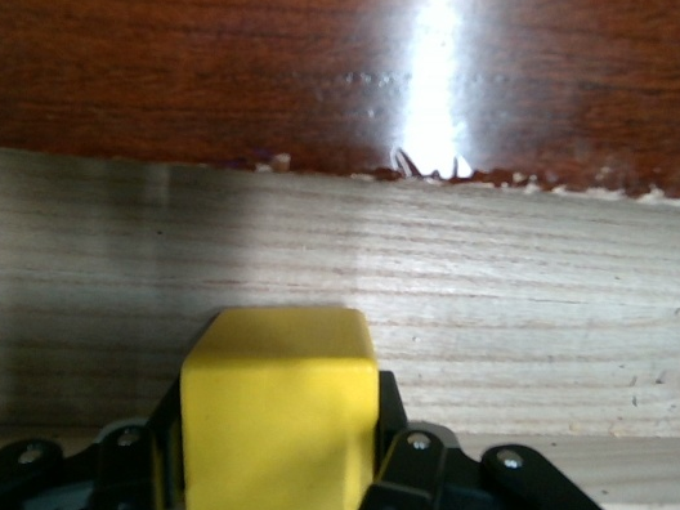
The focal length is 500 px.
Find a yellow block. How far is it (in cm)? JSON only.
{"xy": [278, 381], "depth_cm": 12.9}
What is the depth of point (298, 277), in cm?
17.5
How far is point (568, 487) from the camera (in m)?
0.10
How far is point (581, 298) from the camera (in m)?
0.19
